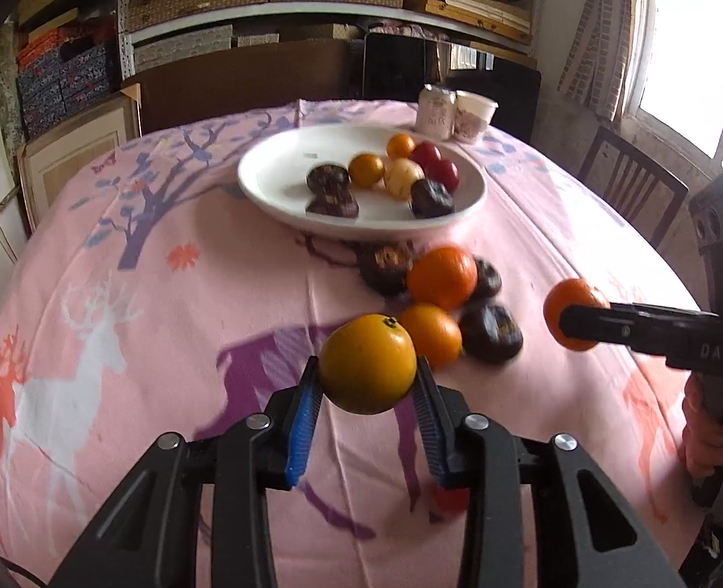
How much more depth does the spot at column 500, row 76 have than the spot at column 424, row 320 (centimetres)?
Depth difference is 85.9 cm.
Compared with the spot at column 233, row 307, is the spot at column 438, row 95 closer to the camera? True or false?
False.
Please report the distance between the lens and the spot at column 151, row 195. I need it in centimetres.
The depth is 28.7 cm.
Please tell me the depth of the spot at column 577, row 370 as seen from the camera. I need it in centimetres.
17.5 cm.
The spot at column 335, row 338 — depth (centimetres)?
It's roughly 10.6 cm from the lens.
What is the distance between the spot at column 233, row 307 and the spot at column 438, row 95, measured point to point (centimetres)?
Looks like 43.3 cm.
